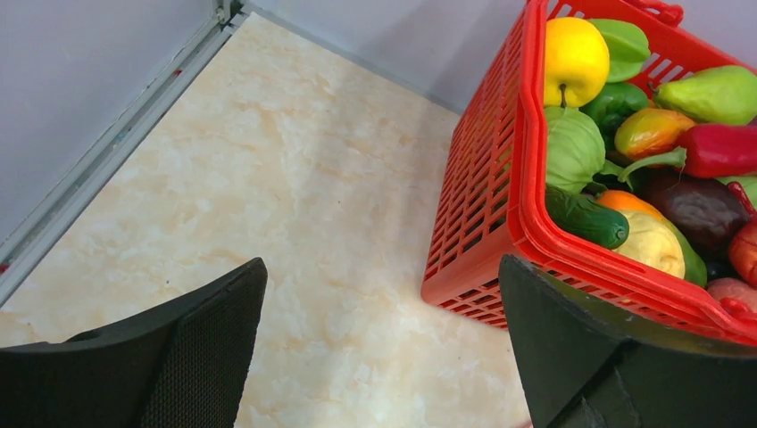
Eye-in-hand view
How should I move, left or right, to get my gripper in line with the red chili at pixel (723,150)?
Options: right | left

right

What left-right shift would put the TCP in line with the red basket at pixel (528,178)?
Options: 82 millimeters to the right | 82 millimeters to the left

82 millimeters to the right

30 millimeters forward along the gripper axis — would that still leave it short of the red basket?
Options: Yes | No

Yes

